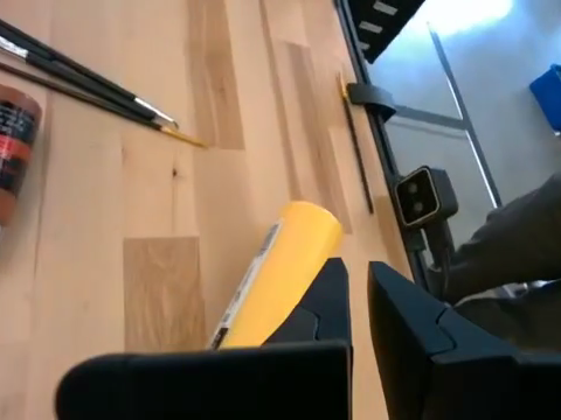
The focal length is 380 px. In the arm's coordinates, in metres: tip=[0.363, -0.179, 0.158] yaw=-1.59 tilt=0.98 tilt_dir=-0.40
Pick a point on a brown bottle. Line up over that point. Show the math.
Brown bottle: at (0, 112)
Where the gripper would land: (223, 362)
Error right in the image ≈ -0.148 m
Error up in the image ≈ 0.110 m
Image right, in the arm's axes = (cos(yaw), sin(yaw)) = (cos(-1.59), sin(-1.59)) = (-0.019, -1.000)
Image up, in the arm's axes = (-sin(yaw), cos(yaw)) = (1.000, -0.019)
Move = error right × image right + error up × image up = -0.148 × (-0.019, -1.000) + 0.110 × (1.000, -0.019) = (0.113, 0.146) m
Goal = tip + move = (0.363, -0.179) + (0.113, 0.146) = (0.476, -0.033) m
Length of the move = √(0.113² + 0.146²) = 0.185 m
Lined up before the move (within 0.02 m)? 0.185 ≥ 0.02, so no
